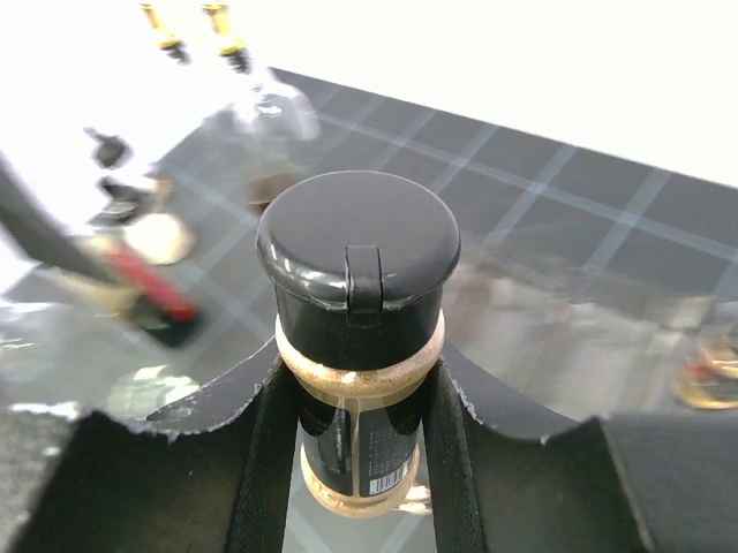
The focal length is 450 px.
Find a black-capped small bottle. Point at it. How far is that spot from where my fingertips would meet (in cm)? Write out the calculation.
Where the fingertips would meet: pixel (362, 330), depth ≈ 14.9 cm
Black-capped small bottle: pixel (360, 247), depth ≈ 8.6 cm
Ahead = object depth - fingertip depth = 8.6 - 14.9 = -6.3 cm
Right of the fingertips ≈ 0.1 cm
Down from the fingertips ≈ -2.3 cm
Straight-line distance = √(ahead² + right² + down²) = √((-6.3)² + 0.1² + (-2.3)²) = 6.7 cm
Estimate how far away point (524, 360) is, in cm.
41.7
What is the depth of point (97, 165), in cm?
68.0
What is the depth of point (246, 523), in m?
0.07
